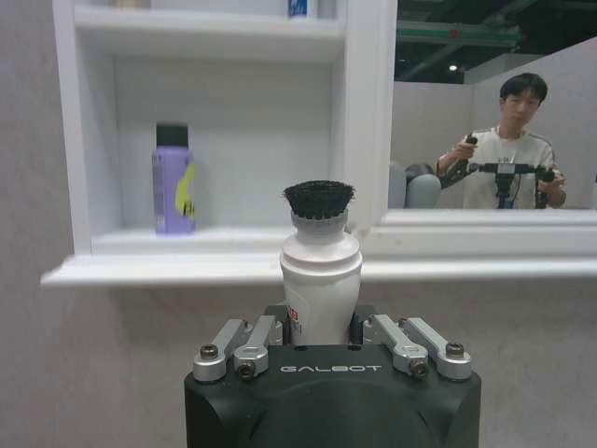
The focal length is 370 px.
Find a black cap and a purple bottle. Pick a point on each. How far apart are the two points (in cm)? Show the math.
Black cap: pixel (171, 134), depth: about 39.9 cm
Purple bottle: pixel (173, 158), depth: about 38.7 cm
Gap in the image plane: about 2.9 cm
Depth gap = 39.9 - 38.7 = 1.2 cm
Distance = sqrt(gap in the image plane^2 + depth gap^2) = sqrt(2.9^2 + 1.2^2) = 3.1 cm
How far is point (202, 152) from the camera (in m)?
0.454
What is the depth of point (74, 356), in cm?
47.4
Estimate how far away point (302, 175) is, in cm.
47.1
